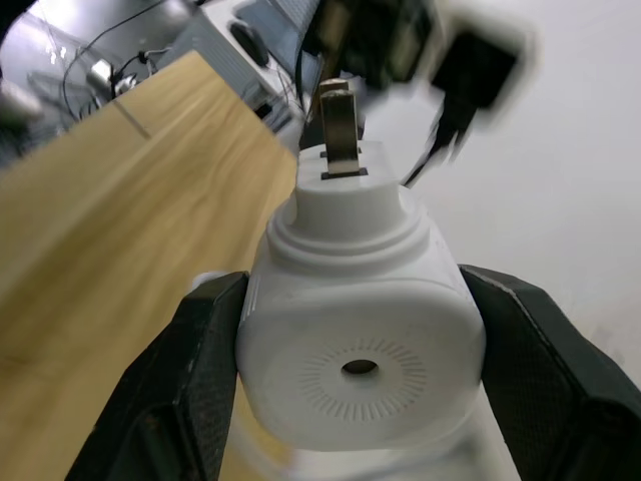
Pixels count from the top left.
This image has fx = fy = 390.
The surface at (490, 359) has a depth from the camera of 0.09 m.
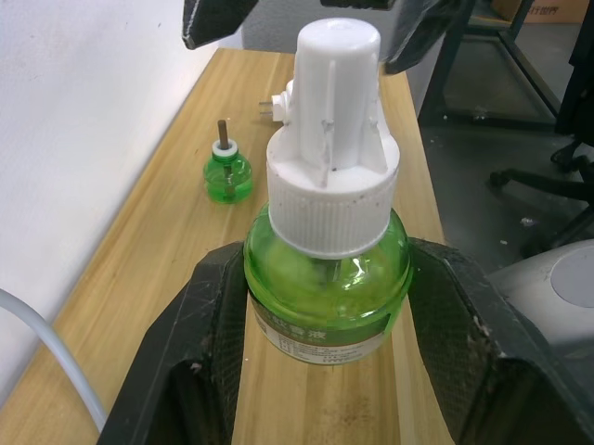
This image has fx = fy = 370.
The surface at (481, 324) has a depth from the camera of 0.06 m.
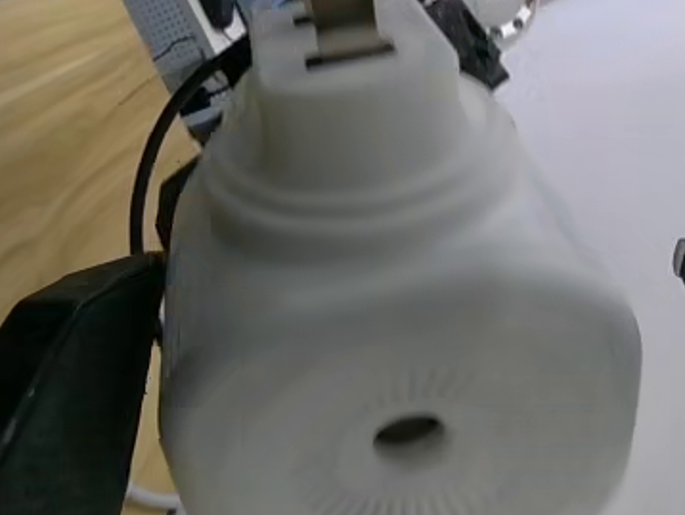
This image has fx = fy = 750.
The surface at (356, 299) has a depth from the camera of 0.08 m.
